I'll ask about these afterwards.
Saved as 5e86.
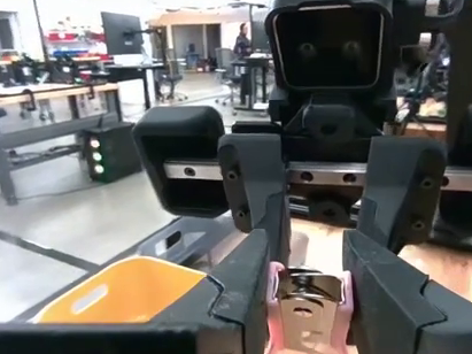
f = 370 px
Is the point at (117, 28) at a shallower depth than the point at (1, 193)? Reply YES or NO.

NO

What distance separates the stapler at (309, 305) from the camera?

~0.3 ft

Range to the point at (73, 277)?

~7.0 ft

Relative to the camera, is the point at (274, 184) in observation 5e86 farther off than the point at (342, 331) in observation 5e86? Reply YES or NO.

YES

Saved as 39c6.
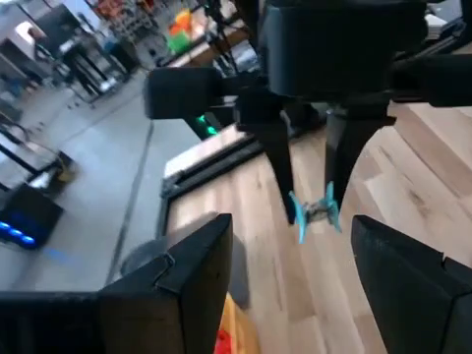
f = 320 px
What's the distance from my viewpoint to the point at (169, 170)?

~2.9 ft

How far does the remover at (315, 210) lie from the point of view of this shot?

~0.6 ft

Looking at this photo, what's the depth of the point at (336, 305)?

~1.3 ft

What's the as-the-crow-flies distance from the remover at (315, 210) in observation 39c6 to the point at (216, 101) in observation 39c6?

~0.3 ft

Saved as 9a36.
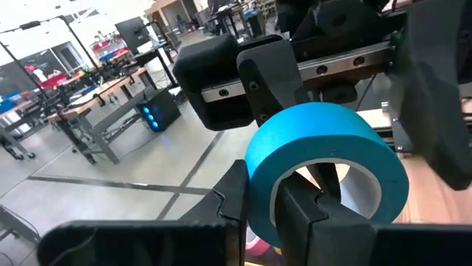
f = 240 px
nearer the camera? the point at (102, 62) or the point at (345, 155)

The point at (345, 155)

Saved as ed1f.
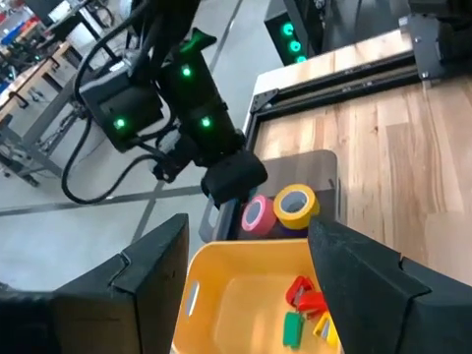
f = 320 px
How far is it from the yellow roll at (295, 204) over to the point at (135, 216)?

~6.3 ft

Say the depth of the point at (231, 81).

~9.3 ft

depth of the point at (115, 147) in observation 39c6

~13.0 ft

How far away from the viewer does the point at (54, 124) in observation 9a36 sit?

~10.6 ft

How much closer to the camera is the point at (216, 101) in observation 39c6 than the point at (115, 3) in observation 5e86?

14.6 ft

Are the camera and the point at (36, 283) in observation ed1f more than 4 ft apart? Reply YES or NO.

YES

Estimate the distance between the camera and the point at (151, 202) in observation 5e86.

~10.1 ft

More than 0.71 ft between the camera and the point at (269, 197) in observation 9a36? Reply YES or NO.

NO

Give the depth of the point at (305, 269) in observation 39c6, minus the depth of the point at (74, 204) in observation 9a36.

-7.3 ft

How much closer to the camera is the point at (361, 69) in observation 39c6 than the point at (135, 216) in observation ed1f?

6.8 ft

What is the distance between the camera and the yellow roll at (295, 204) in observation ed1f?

~1.5 ft

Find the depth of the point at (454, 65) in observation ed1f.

~1.7 ft

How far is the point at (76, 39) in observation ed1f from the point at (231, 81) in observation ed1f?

~7.8 ft

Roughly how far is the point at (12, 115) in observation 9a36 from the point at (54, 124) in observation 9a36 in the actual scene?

~6.4 ft

